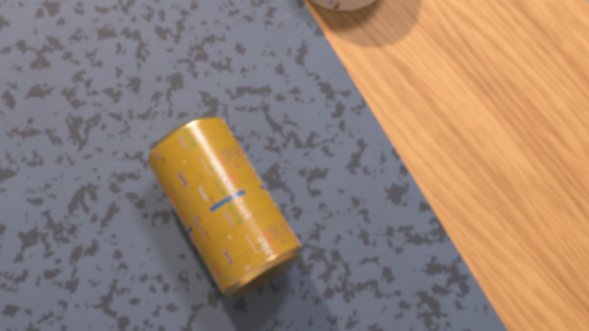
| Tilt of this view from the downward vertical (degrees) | 18 |
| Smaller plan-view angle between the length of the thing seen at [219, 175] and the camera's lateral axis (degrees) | 59 |
